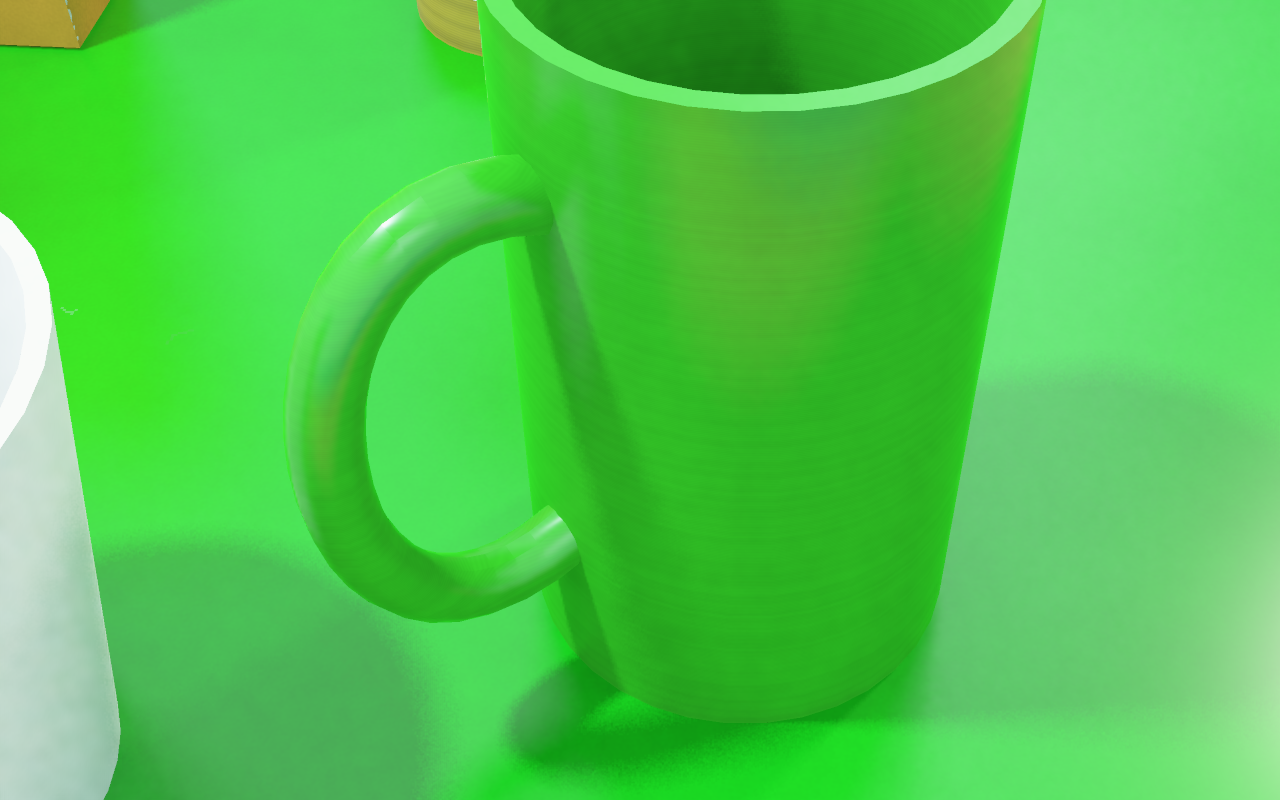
Depth reading at the spot at 522,504? I need it in cm. Number only.
27.9
What's the depth of the spot at 60,785 in this frame? I need it in cm. Number only.
22.2
please estimate depth for the spot at 647,36
I need it in cm. Number only.
23.0
In terms of distance from the camera, does the mug at pixel 701,334 exceed the spot at 623,585? Yes or no?
no
Checking: how far is the spot at 1123,718 from my camera right now? I need it in cm. Number only.
24.6
What is the Euclidean distance between the spot at 1270,712 and the mug at pixel 701,334? I need it in cm. Number only.
12.0
